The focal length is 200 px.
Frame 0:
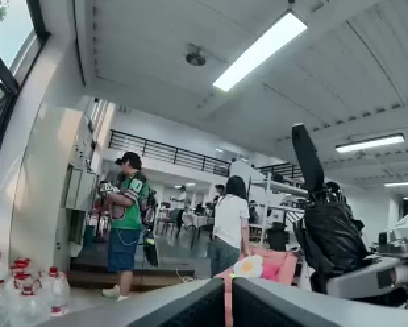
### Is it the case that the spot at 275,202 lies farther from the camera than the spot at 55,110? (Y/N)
Y

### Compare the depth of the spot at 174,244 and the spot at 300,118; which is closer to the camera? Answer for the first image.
the spot at 300,118

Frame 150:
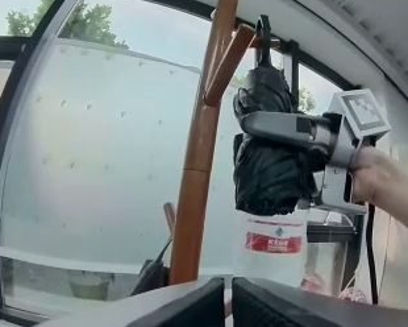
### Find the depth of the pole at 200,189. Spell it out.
twenty centimetres

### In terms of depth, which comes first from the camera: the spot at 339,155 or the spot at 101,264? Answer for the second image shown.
the spot at 339,155

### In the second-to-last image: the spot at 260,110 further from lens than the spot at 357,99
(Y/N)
Y

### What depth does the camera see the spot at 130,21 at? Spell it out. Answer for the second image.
one hundred eighteen centimetres

